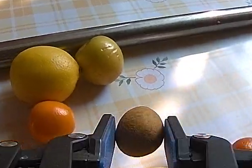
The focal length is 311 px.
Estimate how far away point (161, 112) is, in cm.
29.5
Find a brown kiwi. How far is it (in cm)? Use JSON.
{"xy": [139, 131], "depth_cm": 13.9}
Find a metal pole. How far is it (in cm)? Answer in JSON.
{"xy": [184, 21], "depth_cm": 36.5}
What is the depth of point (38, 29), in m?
0.36
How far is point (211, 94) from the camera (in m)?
0.32
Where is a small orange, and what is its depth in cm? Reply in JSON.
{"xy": [52, 121], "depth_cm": 23.8}
